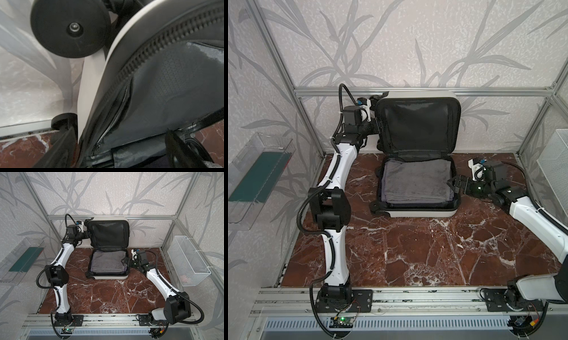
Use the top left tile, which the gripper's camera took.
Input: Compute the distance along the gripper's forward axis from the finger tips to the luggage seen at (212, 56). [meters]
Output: 0.050 meters
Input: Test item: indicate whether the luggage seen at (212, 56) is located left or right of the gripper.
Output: right
